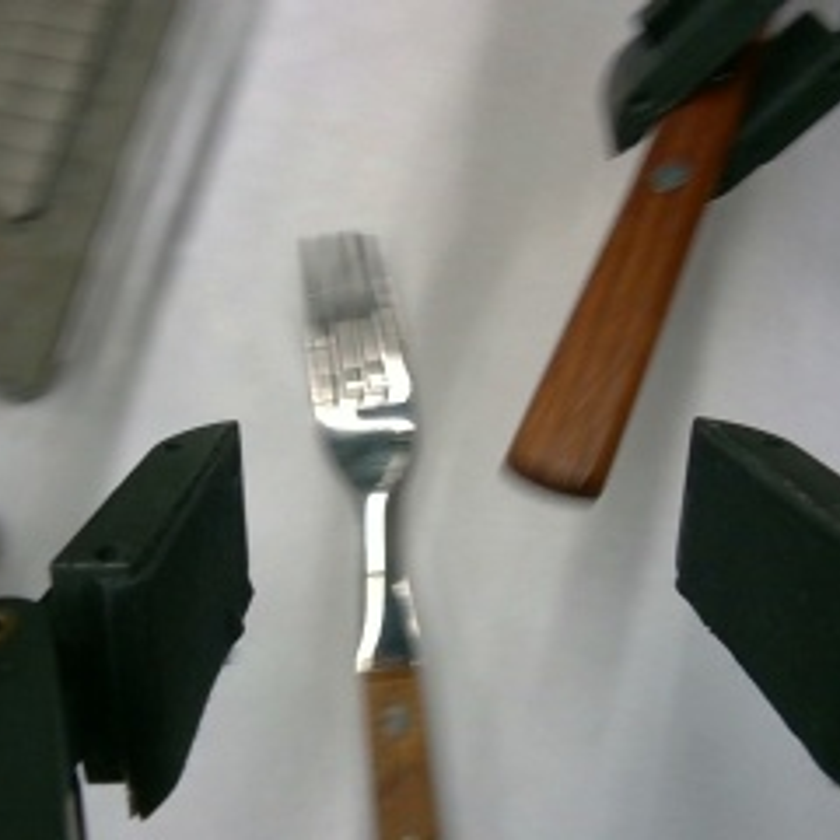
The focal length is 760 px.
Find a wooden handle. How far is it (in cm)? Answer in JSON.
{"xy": [561, 449], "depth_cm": 12.3}
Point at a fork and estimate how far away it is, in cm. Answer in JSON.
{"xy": [358, 358], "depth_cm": 19.9}
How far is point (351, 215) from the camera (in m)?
0.21
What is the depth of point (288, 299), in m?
0.20
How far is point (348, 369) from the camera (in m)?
0.20
